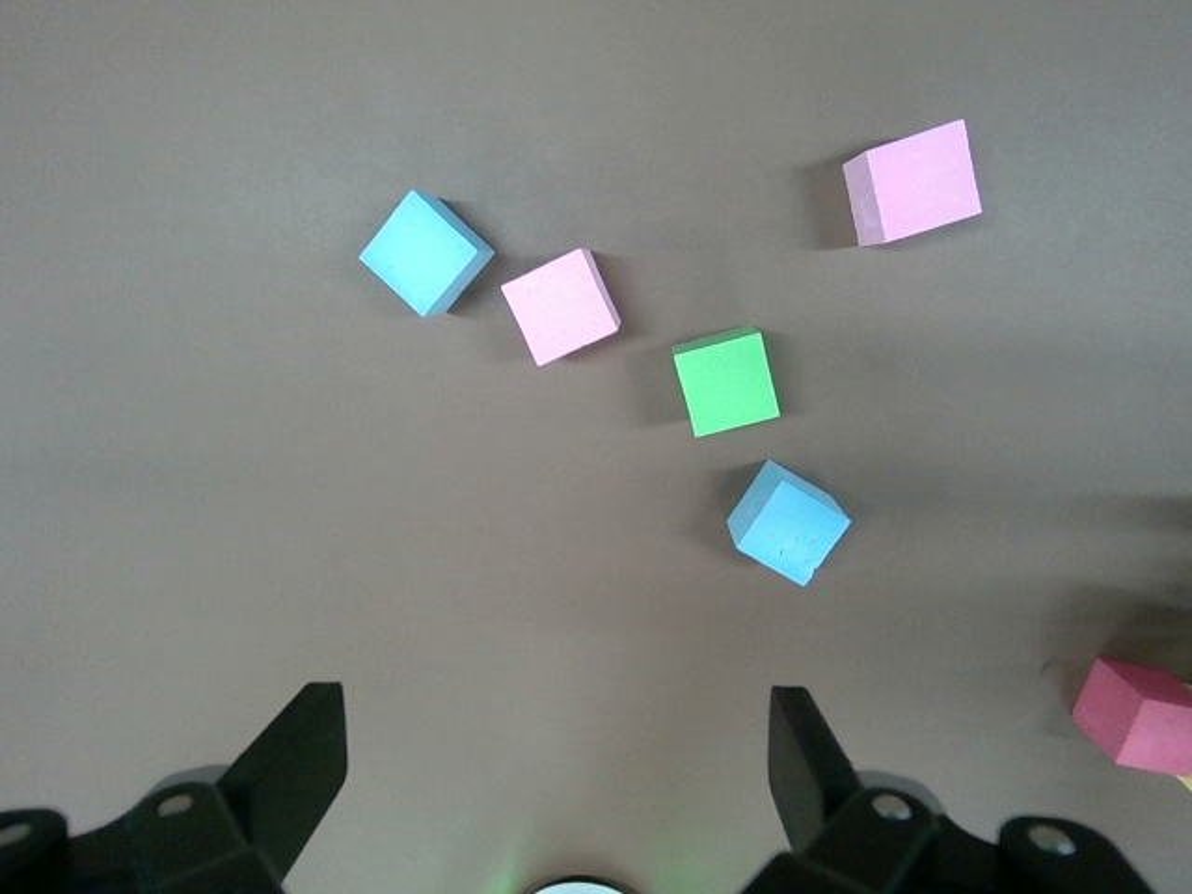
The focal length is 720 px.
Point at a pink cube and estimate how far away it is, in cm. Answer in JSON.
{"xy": [1131, 708], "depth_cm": 54.9}
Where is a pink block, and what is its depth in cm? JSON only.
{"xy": [913, 185], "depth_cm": 45.8}
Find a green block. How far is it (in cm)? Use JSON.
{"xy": [721, 367], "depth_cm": 49.3}
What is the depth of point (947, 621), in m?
0.596
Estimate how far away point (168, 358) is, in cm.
57.8
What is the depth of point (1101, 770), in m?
0.622
